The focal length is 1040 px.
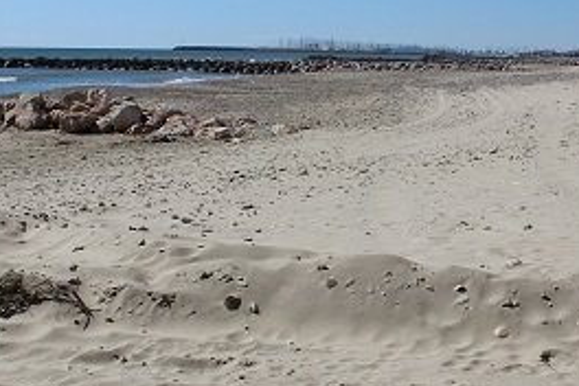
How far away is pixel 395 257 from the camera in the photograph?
7.25m

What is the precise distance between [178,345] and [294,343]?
2.34 ft

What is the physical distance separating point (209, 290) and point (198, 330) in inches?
17.4

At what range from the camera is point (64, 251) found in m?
8.32

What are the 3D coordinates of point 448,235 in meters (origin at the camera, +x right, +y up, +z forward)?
(1.30, -0.35, 8.44)

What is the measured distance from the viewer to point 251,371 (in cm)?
597

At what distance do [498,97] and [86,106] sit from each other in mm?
13392

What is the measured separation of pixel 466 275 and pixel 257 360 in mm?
1600

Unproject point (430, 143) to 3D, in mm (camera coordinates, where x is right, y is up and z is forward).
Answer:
(2341, 815, 17112)

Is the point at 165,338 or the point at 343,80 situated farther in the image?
the point at 343,80

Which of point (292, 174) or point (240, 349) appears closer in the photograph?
point (240, 349)

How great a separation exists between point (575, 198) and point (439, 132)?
9.47m

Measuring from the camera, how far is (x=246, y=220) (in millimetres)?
9385

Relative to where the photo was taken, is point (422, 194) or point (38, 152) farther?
point (38, 152)

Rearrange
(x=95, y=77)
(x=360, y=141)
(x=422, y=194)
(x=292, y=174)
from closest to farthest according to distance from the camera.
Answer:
(x=422, y=194) → (x=292, y=174) → (x=360, y=141) → (x=95, y=77)

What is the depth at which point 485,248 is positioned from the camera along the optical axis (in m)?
7.82

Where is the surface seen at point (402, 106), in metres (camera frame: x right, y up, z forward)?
(3.24, 2.48, 29.69)

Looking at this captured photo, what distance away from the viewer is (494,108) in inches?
1031

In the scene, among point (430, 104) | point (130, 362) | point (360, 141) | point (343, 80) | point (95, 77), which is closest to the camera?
point (130, 362)

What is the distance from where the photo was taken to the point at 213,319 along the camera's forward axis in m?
6.86

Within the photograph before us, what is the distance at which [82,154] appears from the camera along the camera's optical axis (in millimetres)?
17762

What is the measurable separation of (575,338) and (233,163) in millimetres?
9223

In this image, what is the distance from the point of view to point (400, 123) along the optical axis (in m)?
22.5
